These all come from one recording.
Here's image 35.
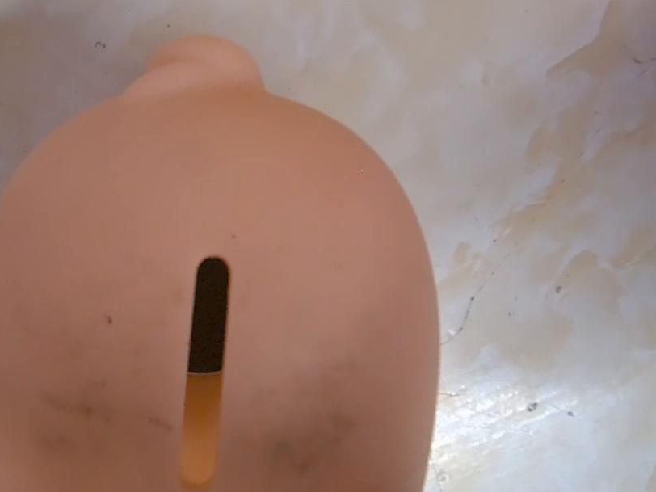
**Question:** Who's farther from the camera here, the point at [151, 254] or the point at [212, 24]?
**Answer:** point at [212, 24]

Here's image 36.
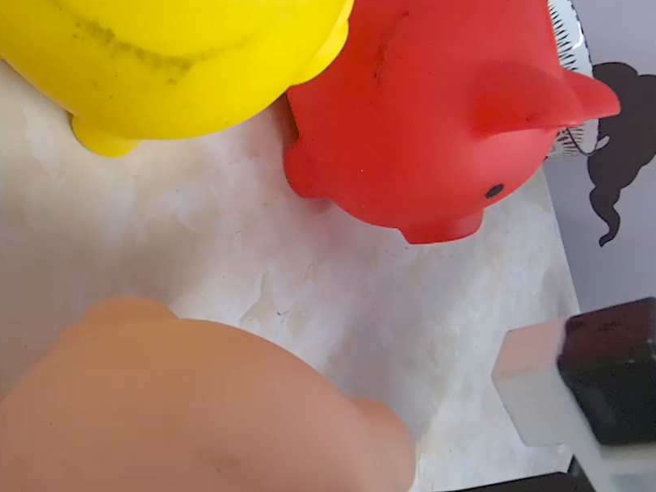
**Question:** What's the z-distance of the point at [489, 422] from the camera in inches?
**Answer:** 16.6

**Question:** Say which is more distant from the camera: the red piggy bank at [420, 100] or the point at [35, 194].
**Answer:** red piggy bank at [420, 100]

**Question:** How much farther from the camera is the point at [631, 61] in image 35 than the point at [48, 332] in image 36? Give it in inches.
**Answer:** 2.1

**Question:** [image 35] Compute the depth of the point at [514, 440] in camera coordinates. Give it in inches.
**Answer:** 8.0

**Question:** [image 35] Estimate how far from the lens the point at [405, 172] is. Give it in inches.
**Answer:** 7.5

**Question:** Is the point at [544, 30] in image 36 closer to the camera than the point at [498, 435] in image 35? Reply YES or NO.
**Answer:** NO

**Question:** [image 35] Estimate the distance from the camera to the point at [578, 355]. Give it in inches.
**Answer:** 8.1

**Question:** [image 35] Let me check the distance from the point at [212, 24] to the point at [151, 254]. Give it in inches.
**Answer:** 4.6

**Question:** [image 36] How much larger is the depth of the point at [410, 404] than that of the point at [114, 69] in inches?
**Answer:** 8.5

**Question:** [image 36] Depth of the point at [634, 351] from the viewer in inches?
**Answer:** 7.3

